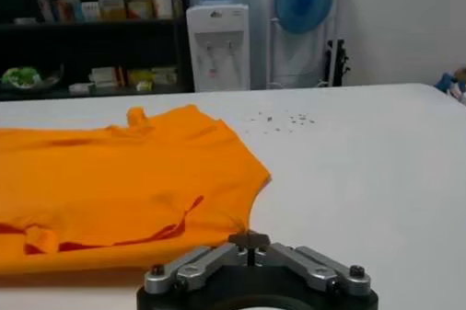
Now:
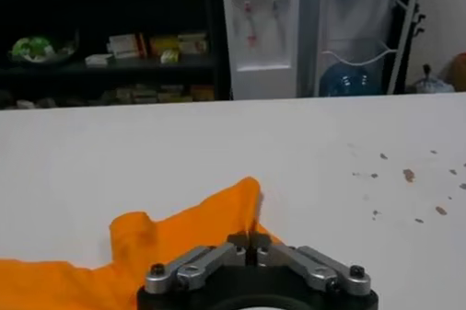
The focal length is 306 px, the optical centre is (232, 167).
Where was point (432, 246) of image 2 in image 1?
[266, 140]
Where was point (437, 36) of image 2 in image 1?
[363, 74]
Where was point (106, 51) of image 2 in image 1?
[88, 80]
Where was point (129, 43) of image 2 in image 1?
[109, 74]
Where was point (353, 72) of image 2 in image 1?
hidden
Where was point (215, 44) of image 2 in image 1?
[184, 76]
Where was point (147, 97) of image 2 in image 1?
hidden
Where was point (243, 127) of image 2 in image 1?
[185, 104]
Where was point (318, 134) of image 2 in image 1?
[228, 106]
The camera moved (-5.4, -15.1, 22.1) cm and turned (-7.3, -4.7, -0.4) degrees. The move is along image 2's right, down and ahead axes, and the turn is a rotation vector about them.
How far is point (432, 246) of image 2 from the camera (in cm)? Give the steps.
Match in image 1: (266, 140)
Lens distortion: small
Corrected for the turn = (266, 140) rotated by (7.3, 4.7, 0.4) degrees = (293, 100)
Shift in y = 100 - 246 = -146 px
Pixels from centre = 100 - 167 = -67 px
Depth = (focal length × move down - pixels from centre × move ahead) / shift = (306 × (-15.1) - (-67) × 22.1) / (-146) = (-4620.6 - (-1480.7)) / (-146) = -3139.9 / (-146) = 21.5 cm
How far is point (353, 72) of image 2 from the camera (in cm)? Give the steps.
Match in image 1: hidden, so can't triangulate
Depth ≈ 140.8 cm
